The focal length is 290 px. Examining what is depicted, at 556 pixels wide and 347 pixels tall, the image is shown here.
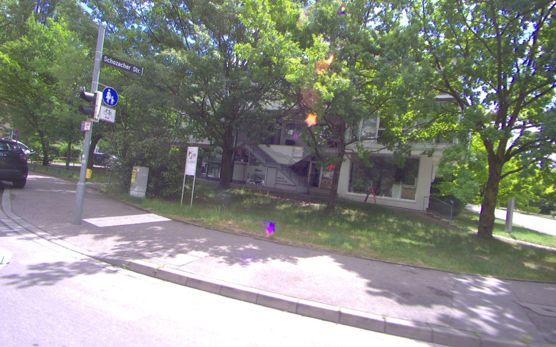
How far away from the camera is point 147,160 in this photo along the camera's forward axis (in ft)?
33.4

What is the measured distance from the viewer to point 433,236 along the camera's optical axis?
34.0 feet

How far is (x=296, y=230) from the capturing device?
8160 millimetres

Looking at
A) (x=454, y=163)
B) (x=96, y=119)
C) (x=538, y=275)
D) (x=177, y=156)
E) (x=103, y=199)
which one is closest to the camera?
(x=96, y=119)

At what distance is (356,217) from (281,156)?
13.2 metres

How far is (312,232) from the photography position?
8083mm

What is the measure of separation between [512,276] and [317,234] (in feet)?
14.5

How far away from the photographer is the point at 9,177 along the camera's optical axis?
9238mm

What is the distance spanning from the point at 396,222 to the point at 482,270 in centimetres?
588

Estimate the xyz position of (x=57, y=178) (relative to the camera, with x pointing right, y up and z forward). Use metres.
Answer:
(-11.90, 0.15, 15.33)

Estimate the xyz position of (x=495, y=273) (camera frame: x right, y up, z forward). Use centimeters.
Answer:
(472, -193, 623)

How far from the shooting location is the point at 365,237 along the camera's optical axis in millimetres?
8450

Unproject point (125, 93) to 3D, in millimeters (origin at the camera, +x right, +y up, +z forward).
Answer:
(-4870, 2682, 9070)

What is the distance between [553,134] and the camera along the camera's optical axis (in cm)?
624

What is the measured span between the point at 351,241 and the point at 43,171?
61.8ft

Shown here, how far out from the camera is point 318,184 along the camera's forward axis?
28403 millimetres

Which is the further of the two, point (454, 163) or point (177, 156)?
point (177, 156)

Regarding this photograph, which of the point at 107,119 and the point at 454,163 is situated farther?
the point at 454,163

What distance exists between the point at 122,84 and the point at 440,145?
16.9 meters

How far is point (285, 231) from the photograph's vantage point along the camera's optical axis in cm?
781

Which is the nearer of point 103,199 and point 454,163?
point 454,163

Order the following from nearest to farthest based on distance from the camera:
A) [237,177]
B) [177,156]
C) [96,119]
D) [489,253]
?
1. [96,119]
2. [489,253]
3. [177,156]
4. [237,177]

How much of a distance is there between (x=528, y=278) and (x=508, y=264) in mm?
961
